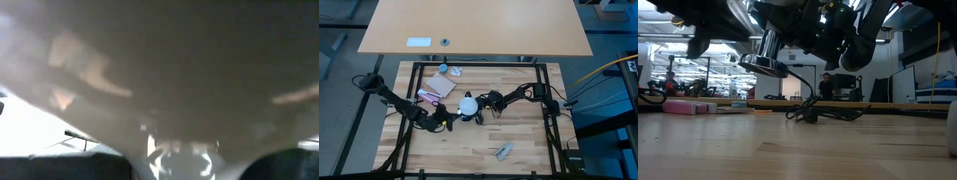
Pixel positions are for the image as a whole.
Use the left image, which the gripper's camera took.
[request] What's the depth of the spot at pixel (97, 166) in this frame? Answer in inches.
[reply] 1.5in
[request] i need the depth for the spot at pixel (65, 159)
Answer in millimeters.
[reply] 36mm
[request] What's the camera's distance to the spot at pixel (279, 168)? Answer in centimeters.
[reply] 4.4cm
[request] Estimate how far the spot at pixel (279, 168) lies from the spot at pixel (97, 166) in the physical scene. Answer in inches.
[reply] 1.9in
